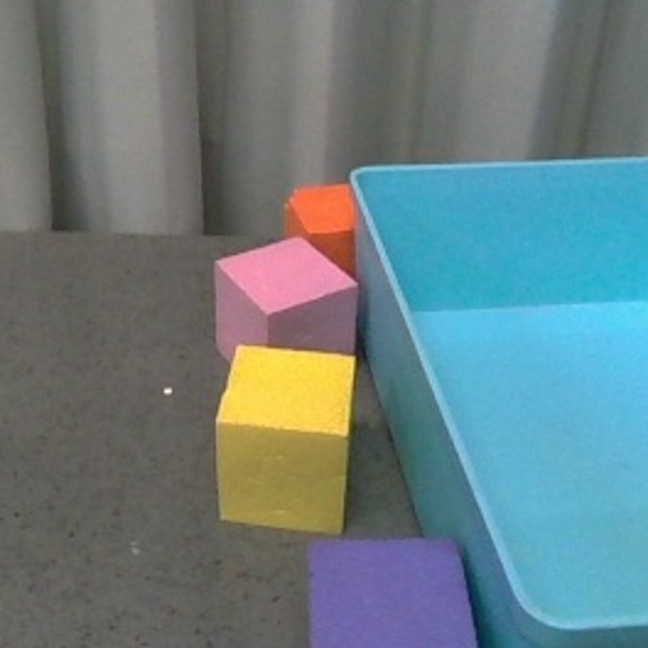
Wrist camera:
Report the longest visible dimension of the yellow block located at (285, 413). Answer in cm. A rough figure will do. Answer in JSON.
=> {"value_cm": 8}
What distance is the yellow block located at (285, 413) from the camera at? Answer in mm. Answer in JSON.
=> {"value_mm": 437}
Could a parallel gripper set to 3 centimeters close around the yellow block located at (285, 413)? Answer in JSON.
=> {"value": false}
